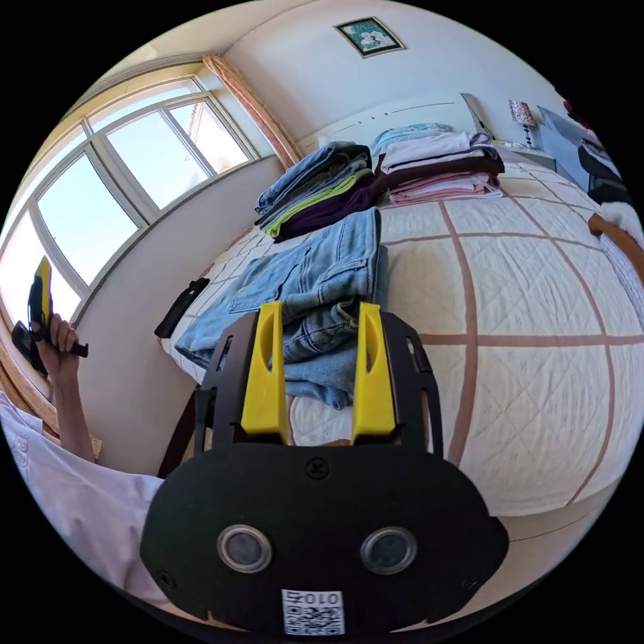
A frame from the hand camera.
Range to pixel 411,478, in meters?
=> ~0.041 meters
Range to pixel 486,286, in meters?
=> ~0.174 meters
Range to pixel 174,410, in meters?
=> ~1.124 meters
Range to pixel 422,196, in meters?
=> ~0.370 meters
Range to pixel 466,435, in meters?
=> ~0.117 meters
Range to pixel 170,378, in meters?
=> ~1.111 meters
